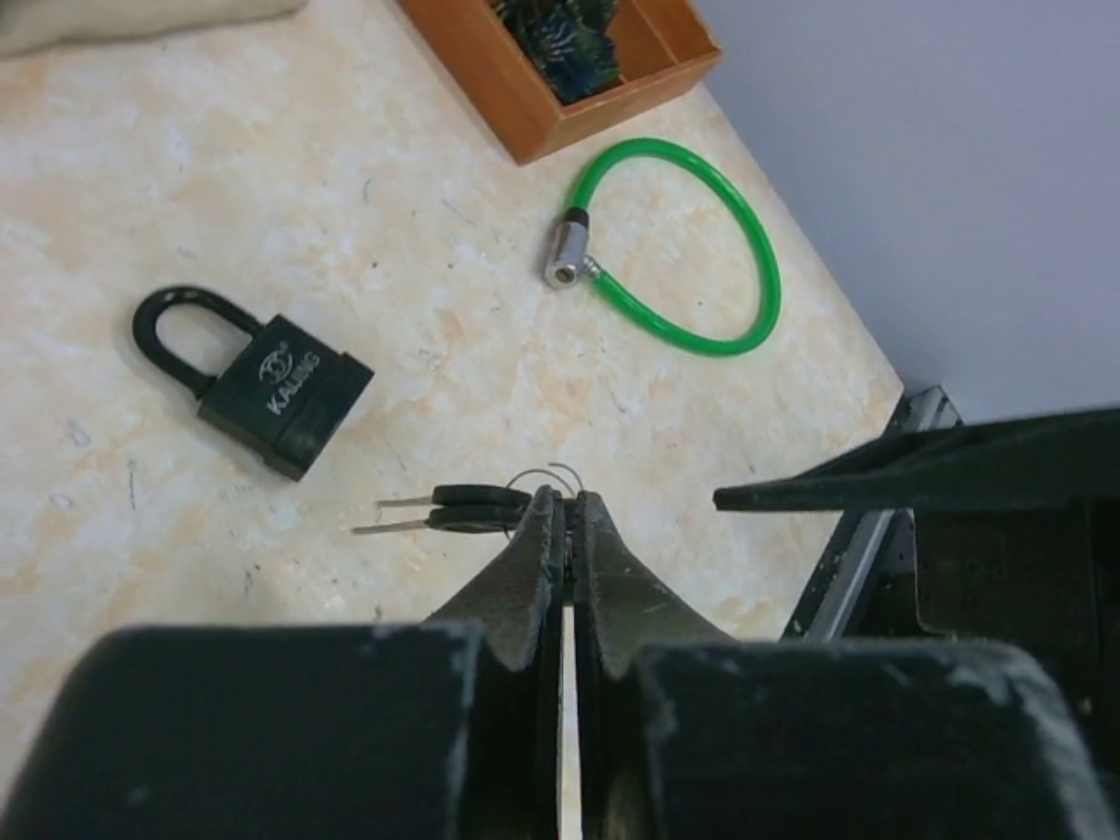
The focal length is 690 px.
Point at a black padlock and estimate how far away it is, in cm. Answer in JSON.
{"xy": [289, 389], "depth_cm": 27.2}
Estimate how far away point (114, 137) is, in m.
0.291
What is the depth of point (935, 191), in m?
0.627
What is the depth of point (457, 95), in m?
0.433
